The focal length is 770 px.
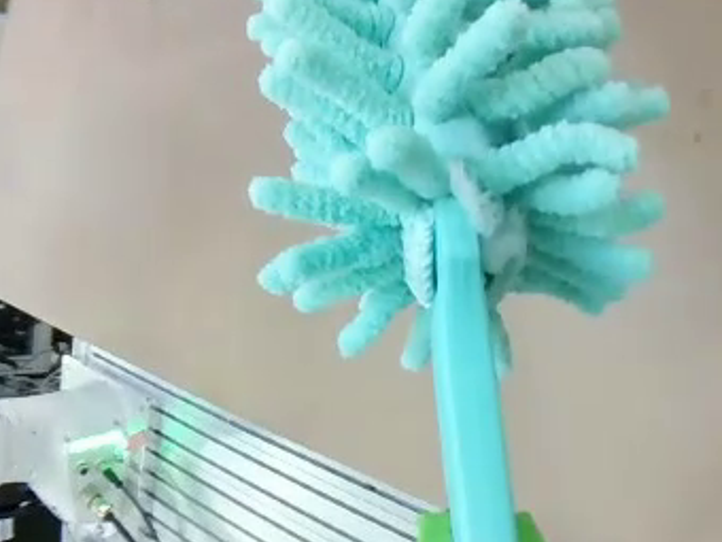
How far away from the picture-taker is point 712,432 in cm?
38.7

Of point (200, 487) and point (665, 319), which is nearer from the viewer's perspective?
point (665, 319)

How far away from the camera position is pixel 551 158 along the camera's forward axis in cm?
13.6

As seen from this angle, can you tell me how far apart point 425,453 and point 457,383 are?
1.313 ft

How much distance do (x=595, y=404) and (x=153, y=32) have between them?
1.838 feet

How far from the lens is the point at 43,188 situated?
0.89 meters

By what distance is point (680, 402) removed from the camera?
0.40 meters

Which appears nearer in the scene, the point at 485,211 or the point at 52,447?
the point at 485,211

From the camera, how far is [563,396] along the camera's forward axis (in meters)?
0.45

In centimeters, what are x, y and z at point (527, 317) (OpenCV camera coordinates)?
(10.2, 2.8, 46.7)

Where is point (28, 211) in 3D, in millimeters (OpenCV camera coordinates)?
(-417, -81, 911)

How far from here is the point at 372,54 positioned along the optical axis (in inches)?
5.83

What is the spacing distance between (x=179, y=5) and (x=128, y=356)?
1.146ft

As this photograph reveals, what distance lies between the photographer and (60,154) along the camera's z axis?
33.86 inches

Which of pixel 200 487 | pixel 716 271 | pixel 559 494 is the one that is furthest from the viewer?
pixel 200 487

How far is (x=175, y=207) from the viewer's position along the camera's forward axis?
2.312 feet

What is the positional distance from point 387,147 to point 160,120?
0.64 m

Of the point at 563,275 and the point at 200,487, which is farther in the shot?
the point at 200,487

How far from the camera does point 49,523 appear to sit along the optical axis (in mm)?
2104

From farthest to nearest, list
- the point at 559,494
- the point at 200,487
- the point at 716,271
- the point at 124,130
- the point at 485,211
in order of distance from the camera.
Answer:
the point at 200,487, the point at 124,130, the point at 559,494, the point at 716,271, the point at 485,211

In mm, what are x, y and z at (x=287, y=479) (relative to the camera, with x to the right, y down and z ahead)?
(-77, 215, 781)

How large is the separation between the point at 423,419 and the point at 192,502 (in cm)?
48.0

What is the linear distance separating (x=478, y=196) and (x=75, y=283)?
76.8 centimetres
